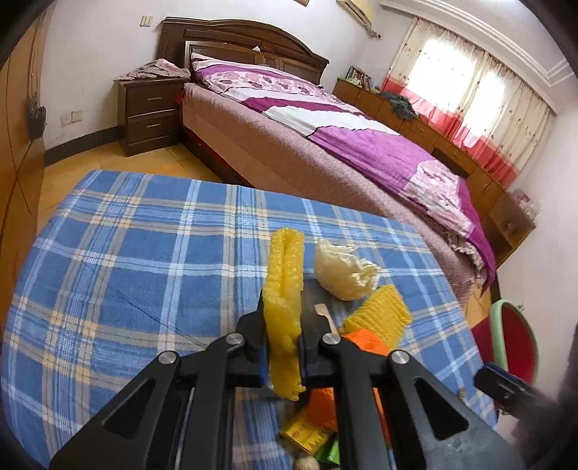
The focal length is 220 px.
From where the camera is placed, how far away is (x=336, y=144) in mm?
806

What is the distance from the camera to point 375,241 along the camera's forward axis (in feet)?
1.004

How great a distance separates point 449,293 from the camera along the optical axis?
28.3cm

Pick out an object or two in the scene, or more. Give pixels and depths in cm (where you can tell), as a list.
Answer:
- small wooden stick (325, 315)
- crumpled cream plastic bag (343, 273): 18.6 cm
- orange foam net (365, 344)
- blue plaid tablecloth (126, 260): 16.0 cm

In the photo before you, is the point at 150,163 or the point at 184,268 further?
the point at 150,163

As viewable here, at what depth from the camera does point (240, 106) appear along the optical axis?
3.183ft

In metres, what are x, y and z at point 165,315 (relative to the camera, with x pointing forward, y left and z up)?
(0.145, 0.092, -0.059)

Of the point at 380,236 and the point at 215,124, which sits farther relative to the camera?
the point at 215,124

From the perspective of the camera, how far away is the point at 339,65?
2.453 meters

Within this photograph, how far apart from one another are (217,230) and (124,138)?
1481mm

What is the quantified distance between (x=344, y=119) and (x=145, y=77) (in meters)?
1.336

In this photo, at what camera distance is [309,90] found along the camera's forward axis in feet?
5.644

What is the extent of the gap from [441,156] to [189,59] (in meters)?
2.954

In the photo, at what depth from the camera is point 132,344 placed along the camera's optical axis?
0.119m

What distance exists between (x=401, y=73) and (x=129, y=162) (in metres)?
3.491

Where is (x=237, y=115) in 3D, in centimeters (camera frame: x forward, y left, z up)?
(93.5, 23.6, 59.8)

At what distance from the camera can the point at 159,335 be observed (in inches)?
5.23

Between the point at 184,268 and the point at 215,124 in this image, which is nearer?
the point at 184,268
